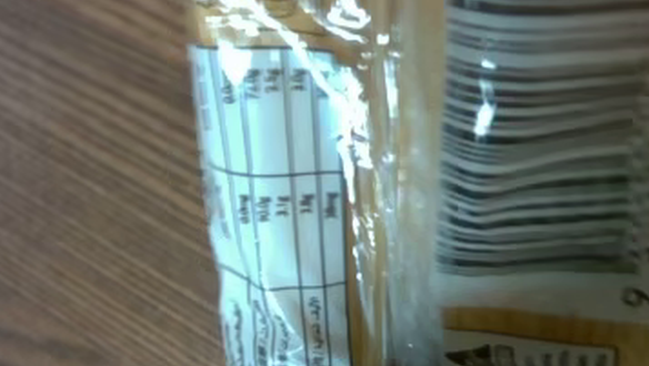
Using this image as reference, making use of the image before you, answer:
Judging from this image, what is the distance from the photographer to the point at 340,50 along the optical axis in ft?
0.266

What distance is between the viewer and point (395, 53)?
79 millimetres

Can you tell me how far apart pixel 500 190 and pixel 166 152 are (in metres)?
0.084

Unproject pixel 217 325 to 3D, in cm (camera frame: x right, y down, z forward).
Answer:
(-2.6, 3.5, 14.6)

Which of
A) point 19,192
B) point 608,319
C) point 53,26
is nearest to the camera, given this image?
point 608,319

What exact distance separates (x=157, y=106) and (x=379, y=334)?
75 millimetres

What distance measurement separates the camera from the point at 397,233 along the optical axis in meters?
0.083

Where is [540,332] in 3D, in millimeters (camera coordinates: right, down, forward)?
(30, 21, 78)

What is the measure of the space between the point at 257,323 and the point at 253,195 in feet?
0.068

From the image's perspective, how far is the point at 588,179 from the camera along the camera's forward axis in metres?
0.072

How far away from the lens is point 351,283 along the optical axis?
0.284 feet

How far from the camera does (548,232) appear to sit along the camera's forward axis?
0.246ft

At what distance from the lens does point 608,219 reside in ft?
0.240

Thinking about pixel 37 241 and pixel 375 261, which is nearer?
pixel 375 261

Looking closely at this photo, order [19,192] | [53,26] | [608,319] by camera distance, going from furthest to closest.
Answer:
1. [19,192]
2. [53,26]
3. [608,319]

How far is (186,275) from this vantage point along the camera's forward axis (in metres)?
0.145

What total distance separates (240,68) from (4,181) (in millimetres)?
112

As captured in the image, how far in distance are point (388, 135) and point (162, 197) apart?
0.075 m

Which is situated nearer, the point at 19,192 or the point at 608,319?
the point at 608,319

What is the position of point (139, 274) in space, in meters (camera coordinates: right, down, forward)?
(-0.046, 0.023, 0.153)

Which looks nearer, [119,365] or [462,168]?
[462,168]

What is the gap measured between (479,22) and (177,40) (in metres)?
0.072

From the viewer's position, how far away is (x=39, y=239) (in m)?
0.168
